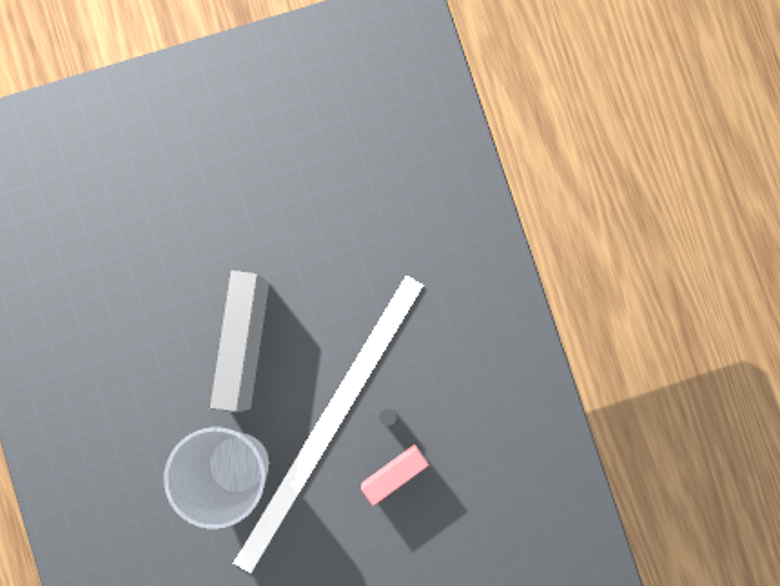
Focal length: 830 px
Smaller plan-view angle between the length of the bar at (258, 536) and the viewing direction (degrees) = 32 deg
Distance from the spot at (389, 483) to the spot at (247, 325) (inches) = 6.9 inches
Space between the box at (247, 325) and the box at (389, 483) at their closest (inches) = 4.7 inches
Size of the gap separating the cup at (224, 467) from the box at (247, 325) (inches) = 0.6 inches
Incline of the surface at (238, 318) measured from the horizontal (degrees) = 0 deg
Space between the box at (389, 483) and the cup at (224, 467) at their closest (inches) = 3.1 inches
